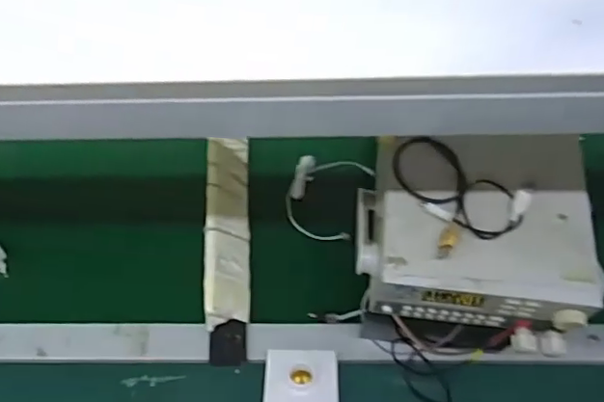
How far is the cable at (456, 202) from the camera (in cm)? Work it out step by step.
Edges: (392, 154), (520, 225)
Real size ~ 15.5 cm
Size in pixels = sqrt((520 - 392)**2 + (225 - 154)**2) = 146 px
Focal length ~ 570 px
Depth = focal length * real size / size in pixels = 570 * 15.5 / 146 = 60.5 cm
